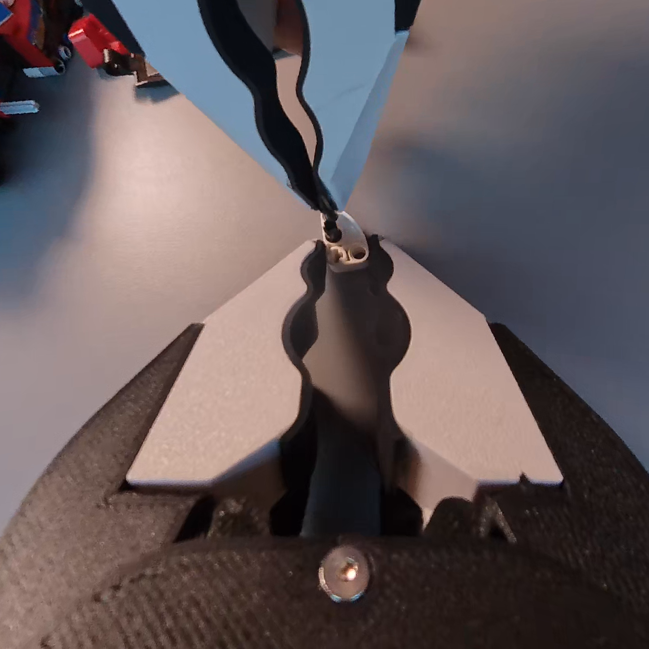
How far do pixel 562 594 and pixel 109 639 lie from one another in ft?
0.164

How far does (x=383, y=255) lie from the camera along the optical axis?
122mm

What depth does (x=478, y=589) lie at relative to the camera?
51 millimetres

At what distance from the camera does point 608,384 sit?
0.430ft

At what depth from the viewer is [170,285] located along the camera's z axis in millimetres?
166

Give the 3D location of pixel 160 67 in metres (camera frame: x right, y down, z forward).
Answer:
(-0.038, -0.061, 0.097)

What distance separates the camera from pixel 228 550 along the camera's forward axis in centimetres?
5.6

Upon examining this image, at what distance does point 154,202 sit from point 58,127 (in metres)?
0.066

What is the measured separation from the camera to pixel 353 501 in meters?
0.139

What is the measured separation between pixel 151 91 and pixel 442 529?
206mm

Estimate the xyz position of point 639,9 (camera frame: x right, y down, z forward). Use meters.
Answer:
(0.127, -0.127, 0.151)

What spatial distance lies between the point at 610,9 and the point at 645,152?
0.067m

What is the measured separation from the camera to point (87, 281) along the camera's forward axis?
0.567 ft

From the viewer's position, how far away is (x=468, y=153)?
154 millimetres

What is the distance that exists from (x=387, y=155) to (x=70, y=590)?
153mm

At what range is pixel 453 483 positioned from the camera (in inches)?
2.63

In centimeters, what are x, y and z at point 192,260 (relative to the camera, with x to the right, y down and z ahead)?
(-5.1, -2.6, 16.7)
